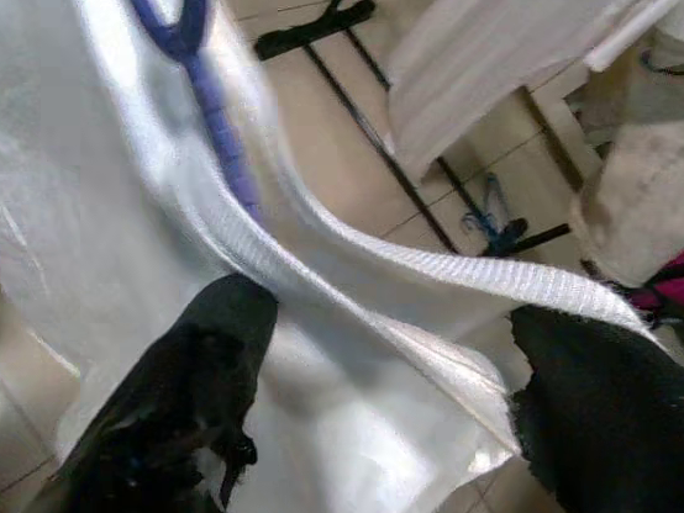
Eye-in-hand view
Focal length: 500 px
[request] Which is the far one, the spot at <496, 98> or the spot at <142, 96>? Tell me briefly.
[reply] The spot at <496, 98>.
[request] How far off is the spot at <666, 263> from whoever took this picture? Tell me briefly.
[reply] Maybe 74.7 centimetres.
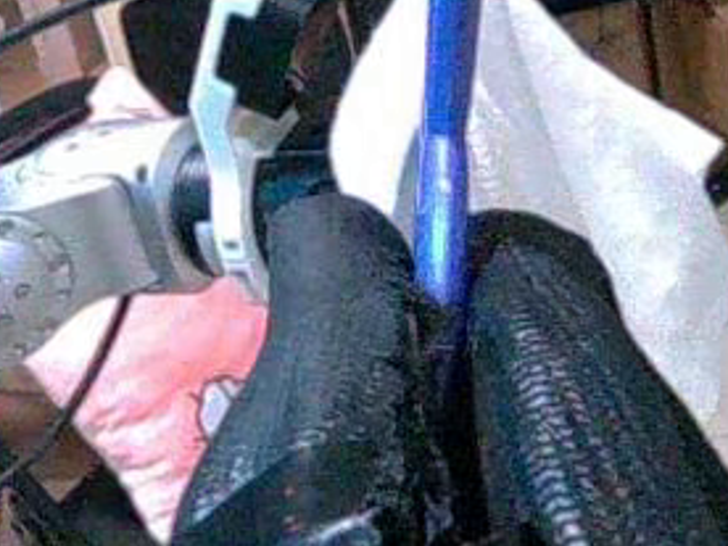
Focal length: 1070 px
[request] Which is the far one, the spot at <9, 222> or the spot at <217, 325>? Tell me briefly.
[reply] The spot at <217, 325>.
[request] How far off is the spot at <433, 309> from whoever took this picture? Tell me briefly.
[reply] Maybe 8.0 centimetres.
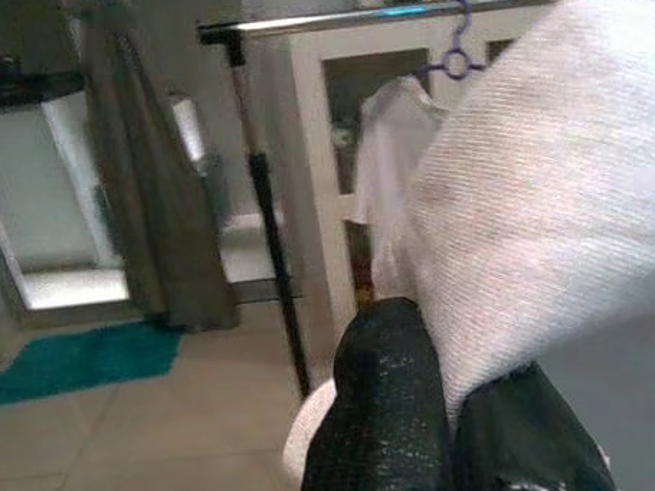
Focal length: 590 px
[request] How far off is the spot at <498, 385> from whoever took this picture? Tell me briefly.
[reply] Maybe 6.3 centimetres.
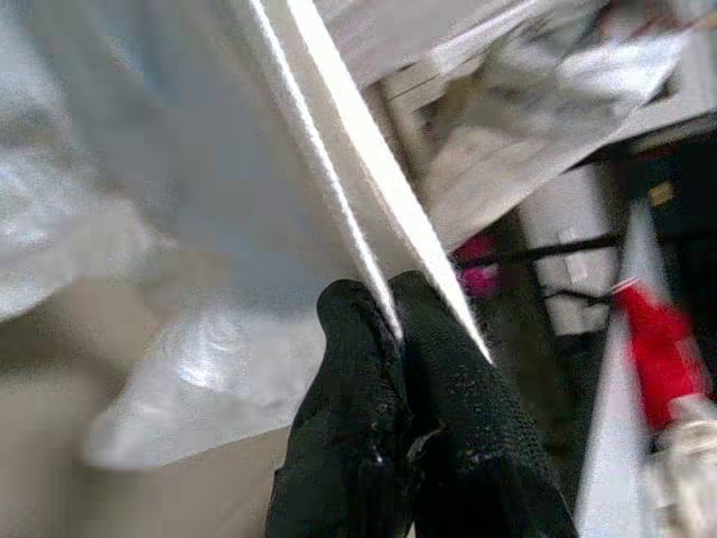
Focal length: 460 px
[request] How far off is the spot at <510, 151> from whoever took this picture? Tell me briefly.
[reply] Maybe 80.2 centimetres.
